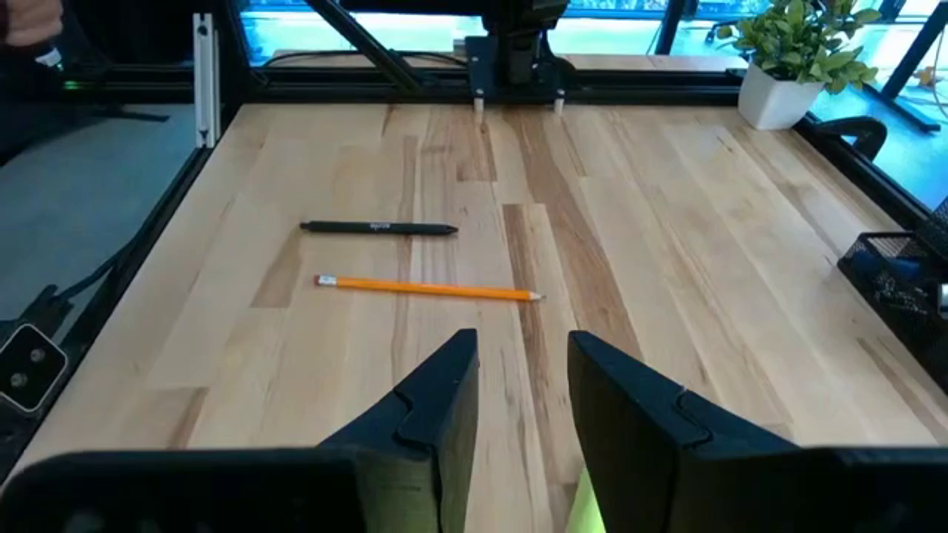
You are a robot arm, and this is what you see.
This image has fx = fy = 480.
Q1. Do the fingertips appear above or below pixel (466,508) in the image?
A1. above

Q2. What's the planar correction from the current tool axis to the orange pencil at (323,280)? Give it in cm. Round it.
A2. 14 centimeters to the left, 9 centimeters down

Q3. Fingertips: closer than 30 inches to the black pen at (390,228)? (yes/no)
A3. yes

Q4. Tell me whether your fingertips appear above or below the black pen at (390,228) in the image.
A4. below

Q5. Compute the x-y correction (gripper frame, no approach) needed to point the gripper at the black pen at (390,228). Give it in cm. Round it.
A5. 10 centimeters to the left, 7 centimeters down

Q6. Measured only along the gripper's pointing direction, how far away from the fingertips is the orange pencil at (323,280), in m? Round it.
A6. 0.27 meters

